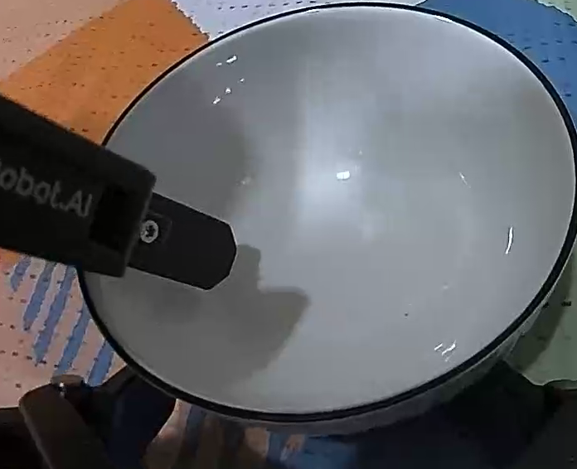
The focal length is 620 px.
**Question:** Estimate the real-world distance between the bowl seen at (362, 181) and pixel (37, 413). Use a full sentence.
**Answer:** Pixel (37, 413) lies at a distance from the bowl seen at (362, 181) of about 10.1 cm.

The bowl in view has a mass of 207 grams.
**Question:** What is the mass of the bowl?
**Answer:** The mass of the bowl is 207 grams.

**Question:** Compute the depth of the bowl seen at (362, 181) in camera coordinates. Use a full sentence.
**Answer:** The camera is separated from the bowl seen at (362, 181) by 15.8 cm.

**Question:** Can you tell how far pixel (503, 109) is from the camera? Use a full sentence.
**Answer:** Looking through the camera, pixel (503, 109) is about 13.5 cm away.

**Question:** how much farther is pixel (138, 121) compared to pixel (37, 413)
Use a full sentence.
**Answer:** Measured from the camera, pixel (138, 121) sits behind pixel (37, 413) by 6.1 cm.

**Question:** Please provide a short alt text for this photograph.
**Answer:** Robot gripper at a dark-rimmed white bowl

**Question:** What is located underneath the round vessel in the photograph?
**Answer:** A multicolored patterned fabric lies underneath it.

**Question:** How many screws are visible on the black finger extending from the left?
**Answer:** There is one visible screw on the black finger.

